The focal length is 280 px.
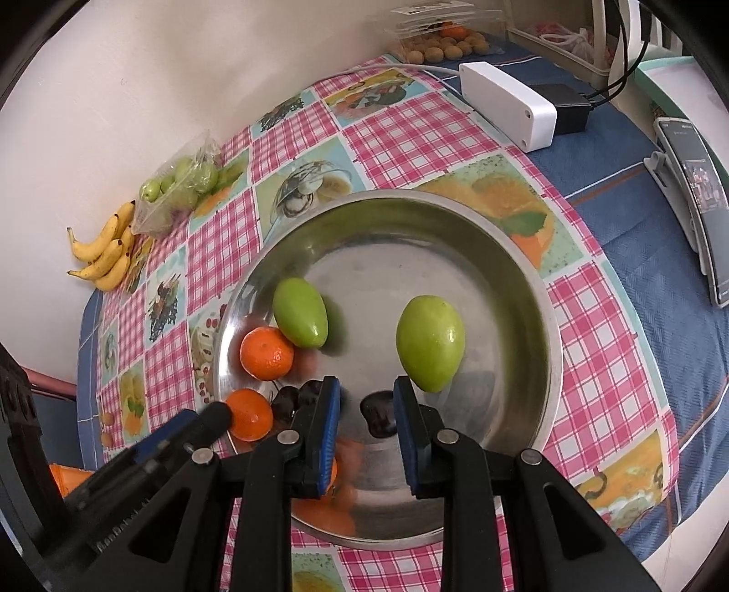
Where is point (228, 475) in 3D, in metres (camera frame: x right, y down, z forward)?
(-0.040, 0.048, 0.066)

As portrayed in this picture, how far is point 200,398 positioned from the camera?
241 millimetres

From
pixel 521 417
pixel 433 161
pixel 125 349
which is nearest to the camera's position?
pixel 521 417

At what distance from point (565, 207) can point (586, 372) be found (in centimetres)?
12.3

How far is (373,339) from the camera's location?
0.192 meters

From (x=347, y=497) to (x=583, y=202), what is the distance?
0.928ft

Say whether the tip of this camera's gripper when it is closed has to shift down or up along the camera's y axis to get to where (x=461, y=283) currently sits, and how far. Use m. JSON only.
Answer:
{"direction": "up", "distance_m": 0.056}

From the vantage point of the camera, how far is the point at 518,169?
0.604ft

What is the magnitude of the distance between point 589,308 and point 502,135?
17.2 cm

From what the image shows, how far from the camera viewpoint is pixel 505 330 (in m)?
0.154

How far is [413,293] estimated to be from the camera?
19.0 cm

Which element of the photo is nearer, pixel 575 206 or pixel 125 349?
pixel 575 206

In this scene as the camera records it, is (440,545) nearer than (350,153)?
Yes

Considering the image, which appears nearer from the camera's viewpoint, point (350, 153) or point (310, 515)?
point (310, 515)

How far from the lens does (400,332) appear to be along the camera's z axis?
15.7cm

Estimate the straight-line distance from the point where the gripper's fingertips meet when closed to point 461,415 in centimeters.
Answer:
7.0

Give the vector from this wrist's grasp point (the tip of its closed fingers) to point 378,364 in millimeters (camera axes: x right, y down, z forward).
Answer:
(10, -2, 57)

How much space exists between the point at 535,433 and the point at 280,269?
0.209 m

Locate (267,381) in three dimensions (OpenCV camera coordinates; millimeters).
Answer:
(-77, 55, 211)

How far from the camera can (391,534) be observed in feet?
0.404

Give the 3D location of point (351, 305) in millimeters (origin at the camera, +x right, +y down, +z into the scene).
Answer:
(-8, -5, 205)

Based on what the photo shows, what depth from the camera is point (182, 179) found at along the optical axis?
0.294 metres

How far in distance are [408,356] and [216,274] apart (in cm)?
23.8

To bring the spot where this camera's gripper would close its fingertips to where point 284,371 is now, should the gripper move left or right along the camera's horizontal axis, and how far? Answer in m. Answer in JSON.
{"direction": "left", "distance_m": 0.057}

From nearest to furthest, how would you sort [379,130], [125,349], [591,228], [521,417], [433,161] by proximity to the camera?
1. [521,417]
2. [591,228]
3. [433,161]
4. [379,130]
5. [125,349]

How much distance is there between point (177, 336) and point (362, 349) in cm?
23.7

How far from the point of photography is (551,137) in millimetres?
165
